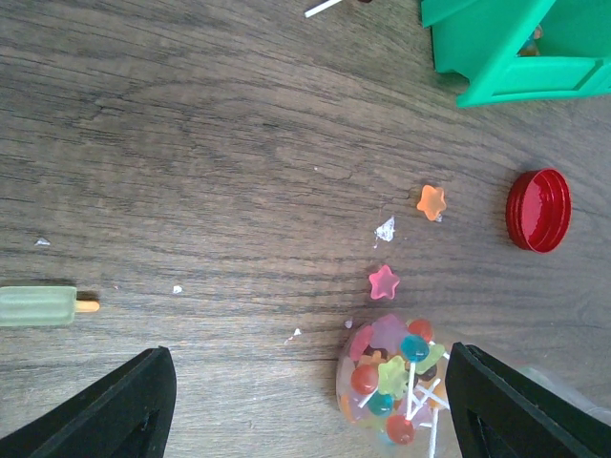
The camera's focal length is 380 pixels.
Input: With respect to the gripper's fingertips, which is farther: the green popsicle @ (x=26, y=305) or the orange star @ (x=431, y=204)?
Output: the orange star
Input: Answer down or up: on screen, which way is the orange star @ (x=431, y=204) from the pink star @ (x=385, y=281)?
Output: up
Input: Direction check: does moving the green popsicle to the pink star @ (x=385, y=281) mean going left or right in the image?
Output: right
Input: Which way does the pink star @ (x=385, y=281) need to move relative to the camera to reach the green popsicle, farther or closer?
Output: closer
